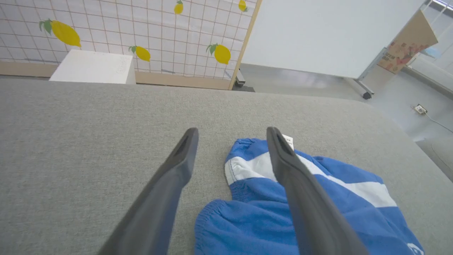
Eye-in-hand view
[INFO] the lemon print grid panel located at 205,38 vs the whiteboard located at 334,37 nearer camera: The lemon print grid panel.
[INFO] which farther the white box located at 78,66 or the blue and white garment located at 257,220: The white box.
